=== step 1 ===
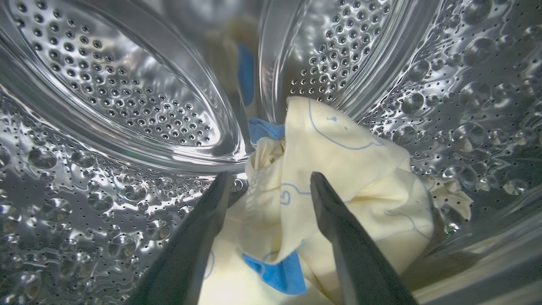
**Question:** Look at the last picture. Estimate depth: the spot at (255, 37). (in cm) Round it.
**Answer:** 25 cm.

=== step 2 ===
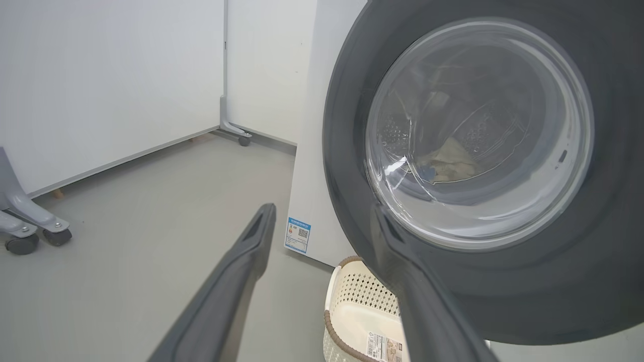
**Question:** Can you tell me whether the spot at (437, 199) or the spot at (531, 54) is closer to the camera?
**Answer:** The spot at (531, 54).

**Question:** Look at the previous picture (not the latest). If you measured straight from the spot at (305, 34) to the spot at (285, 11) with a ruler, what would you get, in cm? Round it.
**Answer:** 4 cm.

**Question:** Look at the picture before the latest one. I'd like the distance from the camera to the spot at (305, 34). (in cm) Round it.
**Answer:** 25 cm.

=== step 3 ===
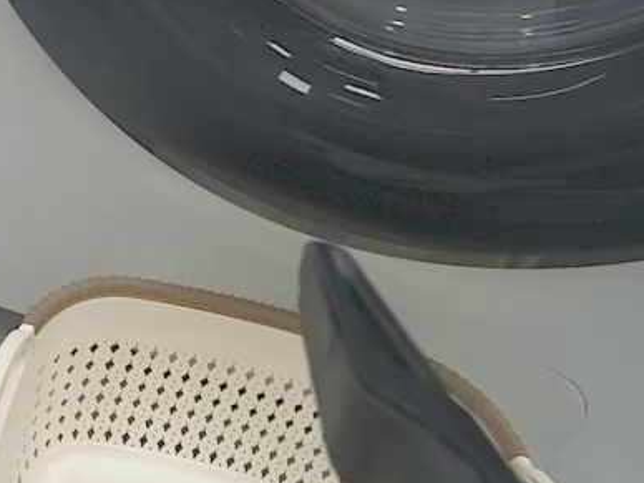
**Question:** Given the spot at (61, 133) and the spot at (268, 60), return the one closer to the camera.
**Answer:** The spot at (268, 60).

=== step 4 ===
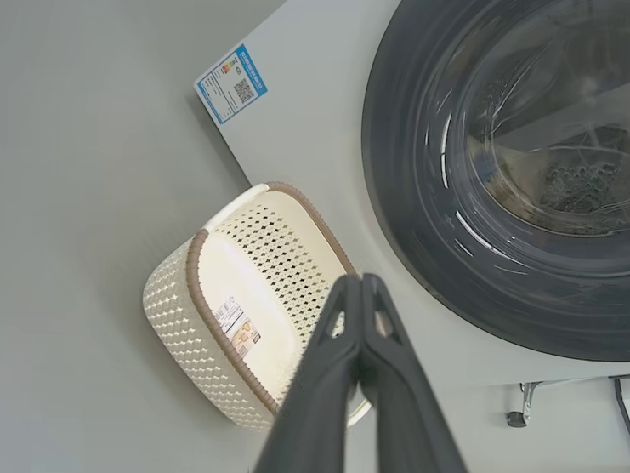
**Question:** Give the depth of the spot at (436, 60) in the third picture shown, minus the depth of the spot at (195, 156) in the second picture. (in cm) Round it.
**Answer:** -74 cm.

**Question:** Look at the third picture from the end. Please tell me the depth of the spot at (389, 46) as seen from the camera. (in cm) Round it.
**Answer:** 40 cm.

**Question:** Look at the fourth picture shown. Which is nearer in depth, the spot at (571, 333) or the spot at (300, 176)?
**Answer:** The spot at (571, 333).

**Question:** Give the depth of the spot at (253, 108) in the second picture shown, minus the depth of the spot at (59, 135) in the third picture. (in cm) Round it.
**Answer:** 79 cm.

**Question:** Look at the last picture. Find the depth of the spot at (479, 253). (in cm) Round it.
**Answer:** 48 cm.

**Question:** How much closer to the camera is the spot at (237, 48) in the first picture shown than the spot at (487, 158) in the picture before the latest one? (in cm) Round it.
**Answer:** 16 cm.

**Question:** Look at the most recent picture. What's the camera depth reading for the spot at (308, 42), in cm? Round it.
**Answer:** 46 cm.

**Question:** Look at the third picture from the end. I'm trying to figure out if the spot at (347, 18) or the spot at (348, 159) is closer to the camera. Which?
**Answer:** The spot at (347, 18).

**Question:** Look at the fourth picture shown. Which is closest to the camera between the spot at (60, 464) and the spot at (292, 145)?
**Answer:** The spot at (60, 464).

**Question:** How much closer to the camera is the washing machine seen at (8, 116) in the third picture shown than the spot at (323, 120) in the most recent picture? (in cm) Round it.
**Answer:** 7 cm.

